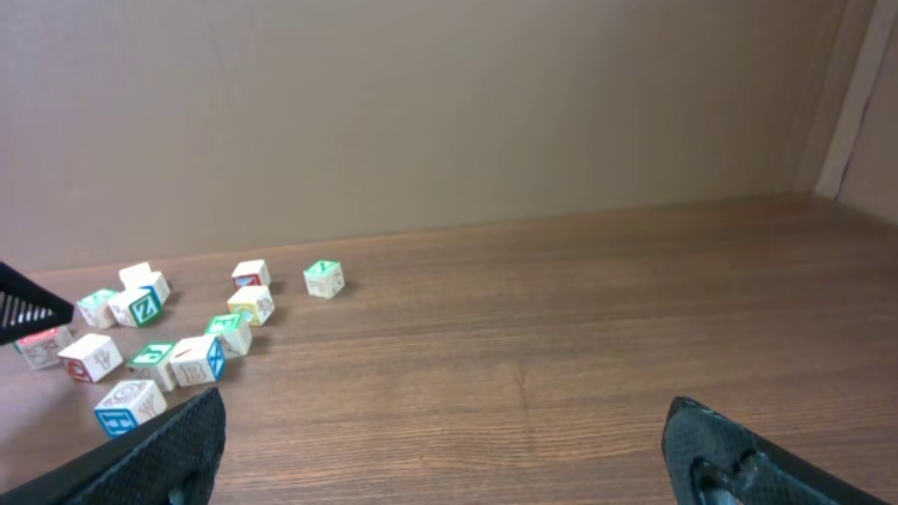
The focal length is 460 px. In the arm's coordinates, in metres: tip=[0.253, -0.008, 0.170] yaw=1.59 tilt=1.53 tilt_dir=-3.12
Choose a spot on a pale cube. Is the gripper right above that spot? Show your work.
Pale cube: pixel (132, 404)
Going straight down, the gripper lands: below the image
Offset right in the image ≈ -0.243 m
Offset up in the image ≈ 0.173 m
Image right, in the arm's axes = (cos(yaw), sin(yaw)) = (cos(1.59), sin(1.59)) = (-0.019, 1.000)
Image up, in the arm's axes = (-sin(yaw), cos(yaw)) = (-1.000, -0.019)
Move = offset right × image right + offset up × image up = -0.243 × (-0.019, 1.000) + 0.173 × (-1.000, -0.019) = (-0.168, -0.246) m
Target = tip + move = (0.253, -0.008) + (-0.168, -0.246) = (0.085, -0.254) m
Distance to move = √((-0.168)² + (-0.246)²) = 0.298 m
Lined up (within 0.02 m)? 0.298 ≥ 0.02, so no
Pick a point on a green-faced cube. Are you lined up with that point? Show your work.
Green-faced cube: pixel (148, 366)
Going straight down, the gripper lands: below the image
Offset right in the image ≈ -0.258 m
Offset up in the image ≈ 0.217 m
Image right, in the arm's axes = (cos(yaw), sin(yaw)) = (cos(1.59), sin(1.59)) = (-0.019, 1.000)
Image up, in the arm's axes = (-sin(yaw), cos(yaw)) = (-1.000, -0.019)
Move = offset right × image right + offset up × image up = -0.258 × (-0.019, 1.000) + 0.217 × (-1.000, -0.019) = (-0.212, -0.262) m
Target = tip + move = (0.253, -0.008) + (-0.212, -0.262) = (0.041, -0.270) m
Distance to move = √((-0.212)² + (-0.262)²) = 0.337 m
Lined up (within 0.02 m)? 0.337 ≥ 0.02, so no
